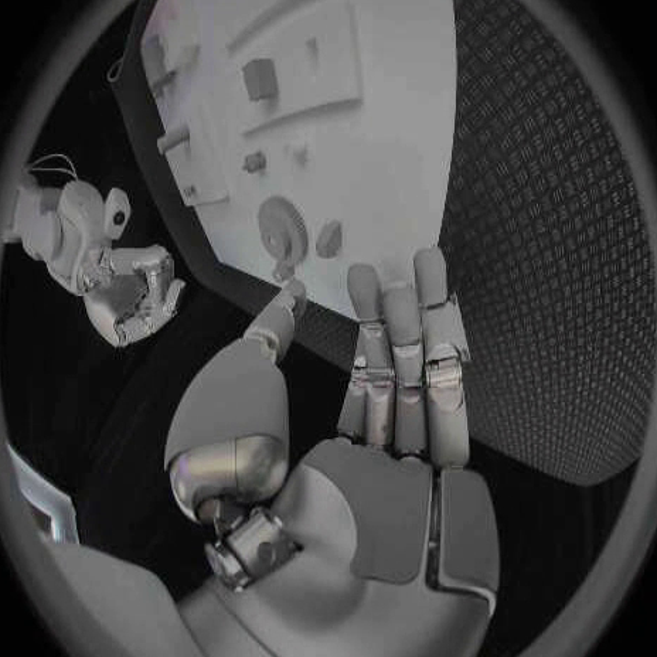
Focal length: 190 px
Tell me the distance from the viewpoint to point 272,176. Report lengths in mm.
about 155 mm
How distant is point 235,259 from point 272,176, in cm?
about 20.0 cm
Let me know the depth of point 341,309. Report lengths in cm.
about 22.9 cm
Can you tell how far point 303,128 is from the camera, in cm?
about 11.2 cm
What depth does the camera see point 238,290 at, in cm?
about 44.8 cm
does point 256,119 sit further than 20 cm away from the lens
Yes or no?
no
